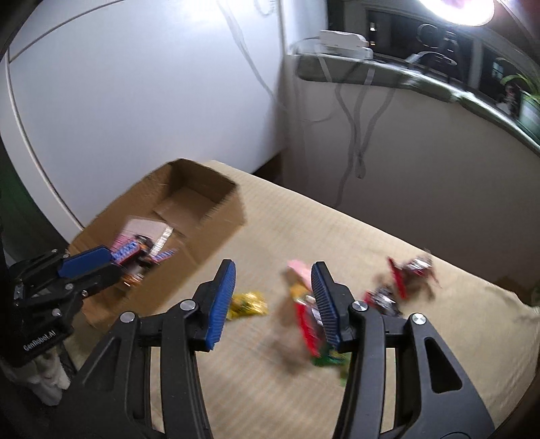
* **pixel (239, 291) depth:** 22.5 cm
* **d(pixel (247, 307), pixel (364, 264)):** 14.7 cm
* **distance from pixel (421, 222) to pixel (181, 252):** 62.2 cm
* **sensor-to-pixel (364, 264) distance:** 23.3 cm
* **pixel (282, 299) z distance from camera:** 21.6 cm
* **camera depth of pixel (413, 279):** 18.6 cm
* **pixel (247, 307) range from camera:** 20.4 cm
